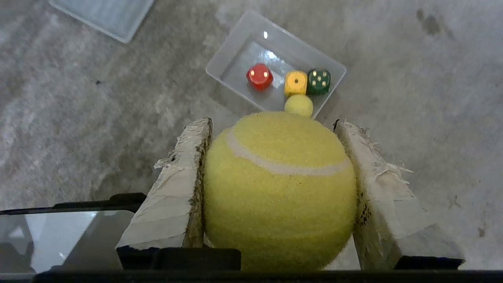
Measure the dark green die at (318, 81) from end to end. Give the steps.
Actual size ≈ 5.9 cm
Opposite edges: (318, 68), (318, 94)
Size in pixels = 94 - 68 = 26 px
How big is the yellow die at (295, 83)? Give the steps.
Actual size ≈ 5.5 cm
Opposite edges: (295, 70), (295, 94)
Size in pixels = 94 - 70 = 24 px
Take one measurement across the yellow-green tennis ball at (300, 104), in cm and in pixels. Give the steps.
Actual size ≈ 6.0 cm
Opposite edges: (286, 101), (312, 107)
Size in pixels = sqrt((312 - 286)^2 + (107 - 101)^2) = 27 px
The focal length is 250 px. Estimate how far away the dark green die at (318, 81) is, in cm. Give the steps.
Distance = focal length * actual size / size in pixels = 250 * 5.9 / 26 = 56.7 cm
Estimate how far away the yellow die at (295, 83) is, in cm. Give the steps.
Distance = focal length * actual size / size in pixels = 250 * 5.5 / 24 = 57.3 cm
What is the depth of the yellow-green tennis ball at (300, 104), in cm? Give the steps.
Distance = focal length * actual size / size in pixels = 250 * 6.0 / 27 = 55.6 cm
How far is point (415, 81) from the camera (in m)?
0.604
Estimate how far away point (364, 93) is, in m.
0.610
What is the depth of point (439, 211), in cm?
58.1
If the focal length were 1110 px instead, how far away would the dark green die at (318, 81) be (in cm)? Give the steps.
Distance = focal length * actual size / size in pixels = 1110 * 5.9 / 26 = 251.9 cm
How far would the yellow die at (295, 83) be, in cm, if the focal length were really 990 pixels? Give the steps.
Distance = focal length * actual size / size in pixels = 990 * 5.5 / 24 = 226.9 cm
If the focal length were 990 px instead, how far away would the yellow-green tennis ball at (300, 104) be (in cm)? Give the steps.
Distance = focal length * actual size / size in pixels = 990 * 6.0 / 27 = 220.0 cm
